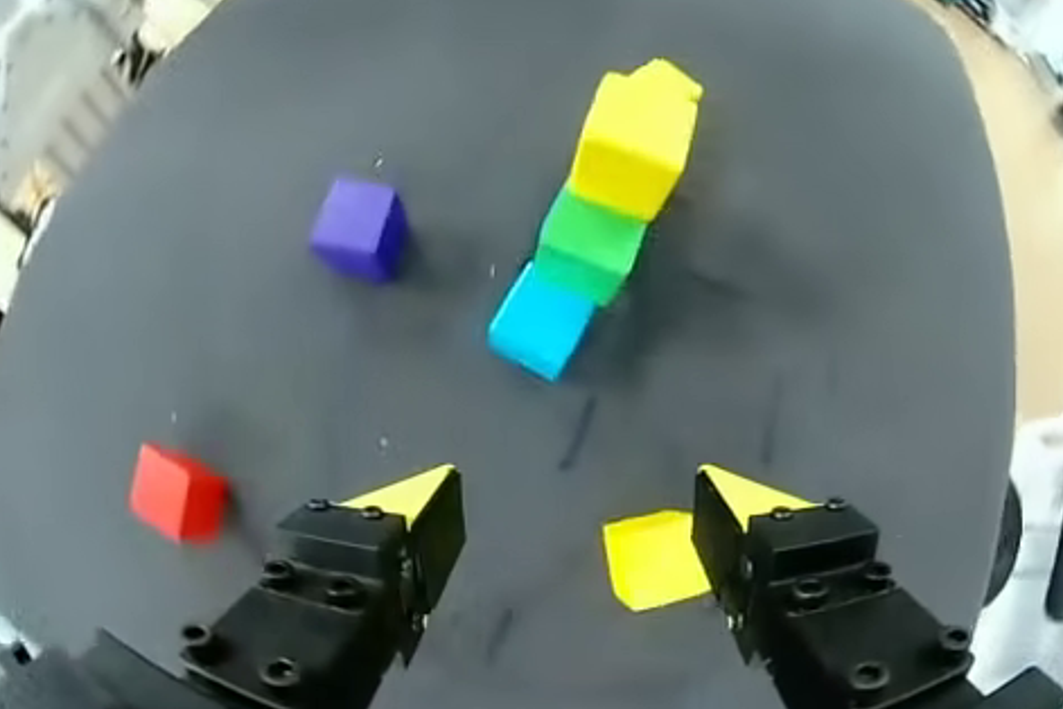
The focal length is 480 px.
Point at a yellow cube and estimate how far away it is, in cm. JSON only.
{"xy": [633, 150], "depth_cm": 12.8}
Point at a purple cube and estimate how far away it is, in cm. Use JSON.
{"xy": [362, 229], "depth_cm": 16.6}
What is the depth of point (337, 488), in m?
0.159
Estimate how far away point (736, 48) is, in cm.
29.0
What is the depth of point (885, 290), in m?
0.240
